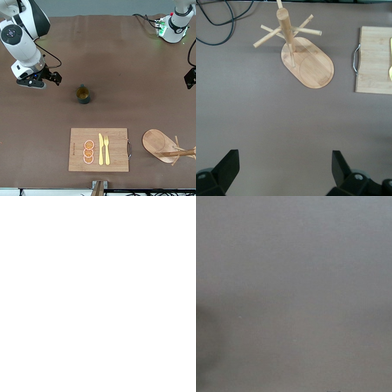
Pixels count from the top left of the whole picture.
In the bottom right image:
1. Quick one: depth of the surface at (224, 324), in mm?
The surface at (224, 324) sits about 389mm away.
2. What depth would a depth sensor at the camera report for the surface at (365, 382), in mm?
About 408mm from the camera.
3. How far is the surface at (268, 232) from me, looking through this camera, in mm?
Maybe 374mm.
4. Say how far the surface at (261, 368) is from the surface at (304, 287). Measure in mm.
That's roughly 109mm.
